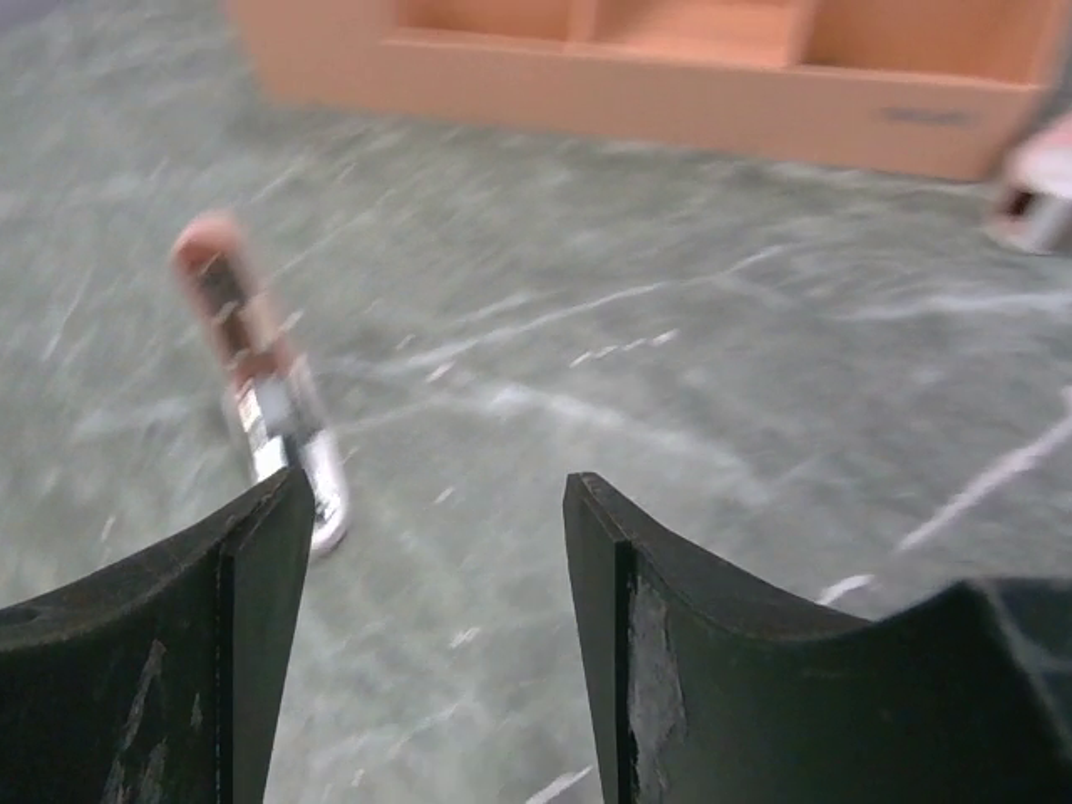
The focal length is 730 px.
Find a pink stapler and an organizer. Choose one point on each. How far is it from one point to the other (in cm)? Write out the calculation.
Pink stapler: at (1061, 176), depth ≈ 24.3 cm
Organizer: at (883, 84), depth ≈ 25.7 cm
Gap in the image plane ≈ 6.4 cm
Depth gap = 25.7 - 24.3 = 1.4 cm
Straight-line distance = sqrt(gap in the image plane^2 + depth gap^2) = sqrt(6.4^2 + 1.4^2) = 6.6 cm
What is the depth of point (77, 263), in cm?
32.3
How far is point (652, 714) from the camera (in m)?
0.081
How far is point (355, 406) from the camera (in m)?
0.267
